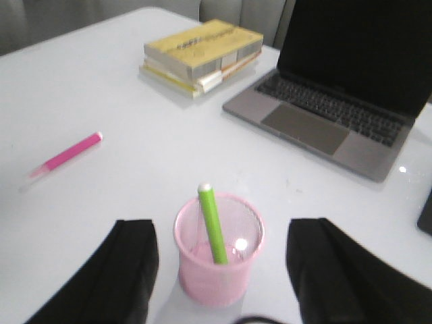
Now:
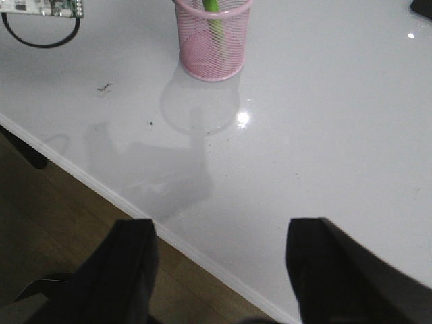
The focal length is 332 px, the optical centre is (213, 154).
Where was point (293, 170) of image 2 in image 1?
out of view
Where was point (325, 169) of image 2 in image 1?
out of view
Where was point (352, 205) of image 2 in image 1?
out of view
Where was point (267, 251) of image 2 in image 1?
out of view
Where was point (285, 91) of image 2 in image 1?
out of view
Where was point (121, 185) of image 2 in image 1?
out of view
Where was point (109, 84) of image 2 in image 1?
hidden
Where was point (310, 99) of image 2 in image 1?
out of view
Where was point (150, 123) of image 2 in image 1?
out of view
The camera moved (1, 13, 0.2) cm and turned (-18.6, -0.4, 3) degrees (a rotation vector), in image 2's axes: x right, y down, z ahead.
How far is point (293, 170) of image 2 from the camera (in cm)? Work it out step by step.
Match in image 1: out of view, so can't triangulate
Depth by eye ≈ 34.7 cm
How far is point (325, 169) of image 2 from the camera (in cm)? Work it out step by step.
Match in image 1: out of view, so can't triangulate
Depth by eye ≈ 34.9 cm
